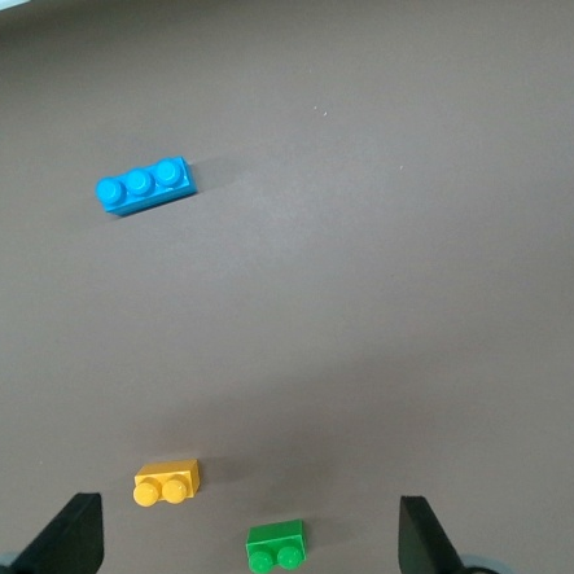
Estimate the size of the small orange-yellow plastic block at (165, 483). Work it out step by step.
Real size ≈ 6.7 cm
Edge pixels: (135, 487), (198, 479)
Size in the image = sqrt((198 - 135)^2 + (487 - 479)^2) = 64 px
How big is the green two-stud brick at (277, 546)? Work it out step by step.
Real size ≈ 6.5 cm
Edge pixels: (246, 552), (305, 542)
Size in the image = sqrt((305 - 246)^2 + (552 - 542)^2) = 60 px
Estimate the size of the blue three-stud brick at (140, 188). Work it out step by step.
Real size ≈ 9.9 cm
Edge pixels: (100, 201), (191, 172)
Size in the image = sqrt((191 - 100)^2 + (201 - 172)^2) = 96 px
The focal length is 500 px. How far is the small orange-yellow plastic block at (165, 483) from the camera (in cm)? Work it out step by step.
Distance from the camera = focal length * real size / size in the image = 500 * 6.7 / 64 = 52.3 cm
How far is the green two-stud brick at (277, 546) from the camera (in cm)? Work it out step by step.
Distance from the camera = focal length * real size / size in the image = 500 * 6.5 / 60 = 54.2 cm
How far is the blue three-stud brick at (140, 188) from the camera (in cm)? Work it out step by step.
Distance from the camera = focal length * real size / size in the image = 500 * 9.9 / 96 = 51.6 cm
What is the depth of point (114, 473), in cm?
58.6
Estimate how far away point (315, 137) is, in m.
0.55
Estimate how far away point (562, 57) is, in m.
0.54
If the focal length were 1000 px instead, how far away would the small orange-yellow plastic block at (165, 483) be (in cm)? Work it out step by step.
Distance from the camera = focal length * real size / size in the image = 1000 * 6.7 / 64 = 104.7 cm
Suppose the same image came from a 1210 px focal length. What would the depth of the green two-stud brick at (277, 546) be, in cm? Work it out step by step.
Distance from the camera = focal length * real size / size in the image = 1210 * 6.5 / 60 = 131.1 cm
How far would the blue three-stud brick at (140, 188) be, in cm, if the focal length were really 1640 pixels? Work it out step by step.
Distance from the camera = focal length * real size / size in the image = 1640 * 9.9 / 96 = 169.1 cm
